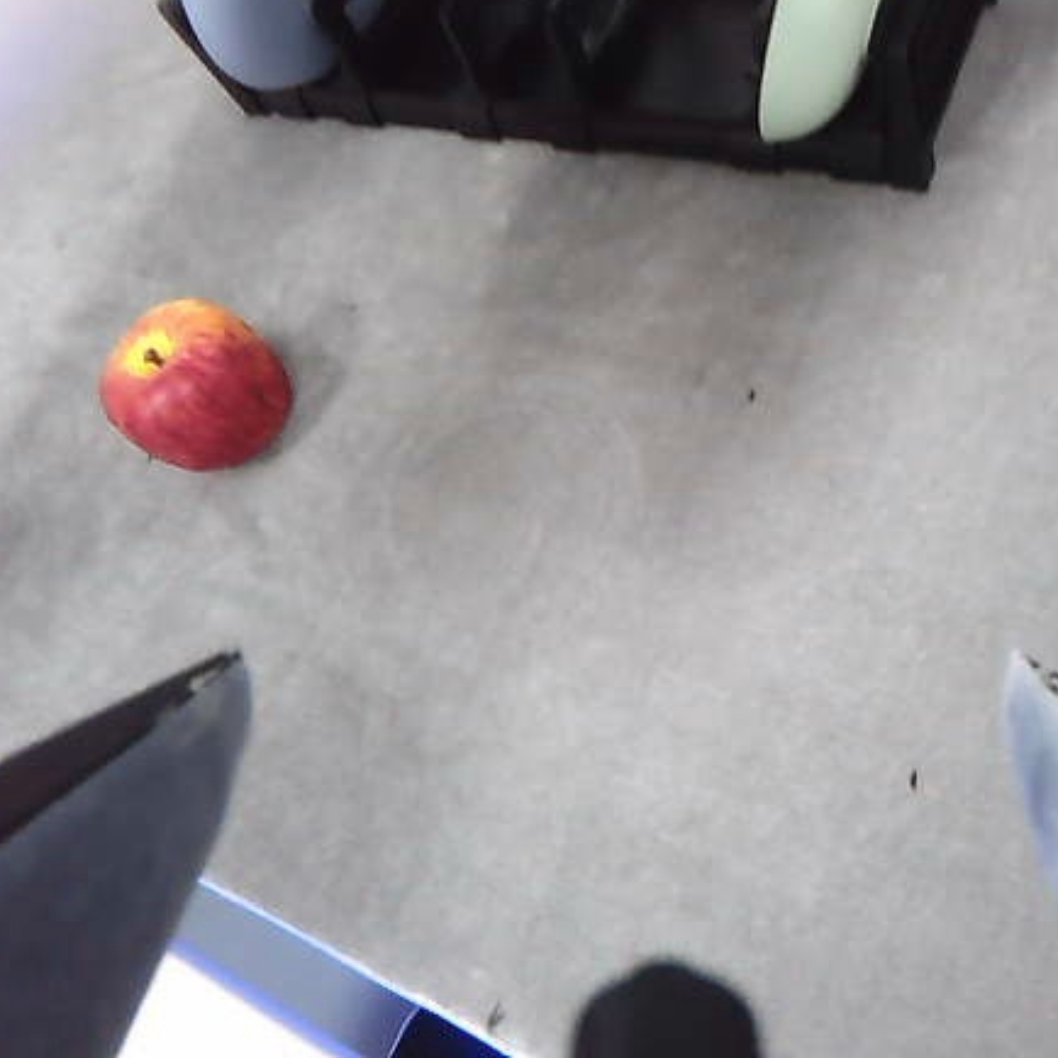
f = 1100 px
distance camera the apple
I need it in centimeters.
Answer:
It's 46.8 cm away.
How much distance separates the camera from the plate rack (centimeters)?
Answer:
Estimated at 53.4 cm.
Please work out how wide the apple is. I need it in centimeters.
Answer:
Looks like 7.8 cm.
